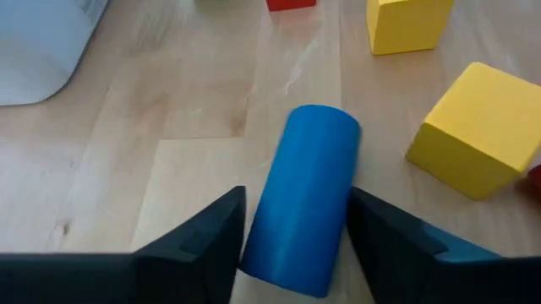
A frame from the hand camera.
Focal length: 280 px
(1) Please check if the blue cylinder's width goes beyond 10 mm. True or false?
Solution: True.
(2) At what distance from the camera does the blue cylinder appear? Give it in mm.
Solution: 84
